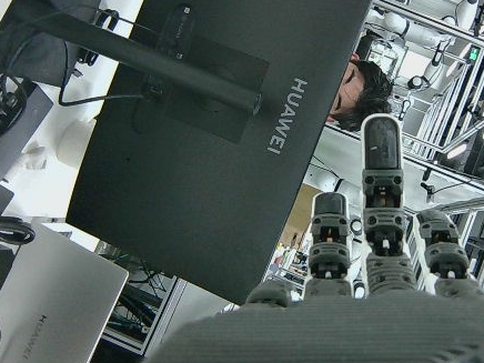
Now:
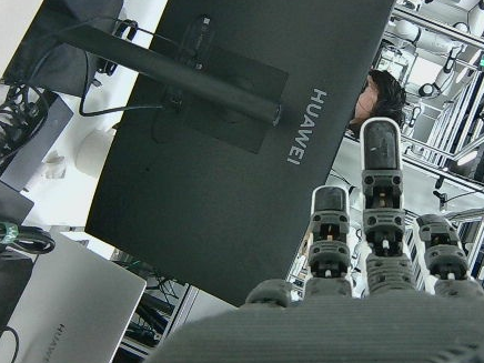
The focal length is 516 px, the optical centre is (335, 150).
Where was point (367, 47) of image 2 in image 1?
[349, 37]
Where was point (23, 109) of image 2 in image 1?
[2, 99]
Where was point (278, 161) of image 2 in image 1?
[259, 151]
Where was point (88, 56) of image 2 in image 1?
[67, 45]
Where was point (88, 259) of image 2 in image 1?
[70, 250]
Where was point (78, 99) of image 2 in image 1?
[57, 89]
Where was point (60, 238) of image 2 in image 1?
[42, 229]
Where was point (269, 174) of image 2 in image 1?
[250, 164]
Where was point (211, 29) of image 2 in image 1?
[191, 18]
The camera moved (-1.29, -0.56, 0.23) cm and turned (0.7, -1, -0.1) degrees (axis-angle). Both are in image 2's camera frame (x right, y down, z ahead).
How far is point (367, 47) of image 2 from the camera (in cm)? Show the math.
Same point in image 1: (349, 37)
Lens distortion: small
Without the rotation = (349, 37) rotated by (-0.7, 1, 0.1) degrees = (358, 44)
Parallax in x = 358 - 367 = -9 px, too small to triangulate
Estimated depth ≈ 69.3 cm
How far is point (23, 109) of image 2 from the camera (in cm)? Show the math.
Same point in image 1: (2, 99)
Lens distortion: small
Without the rotation = (2, 99) rotated by (-0.7, 1, 0.1) degrees = (15, 105)
Parallax in x = 15 - 23 = -8 px, too small to triangulate
Estimated depth ≈ 68.9 cm
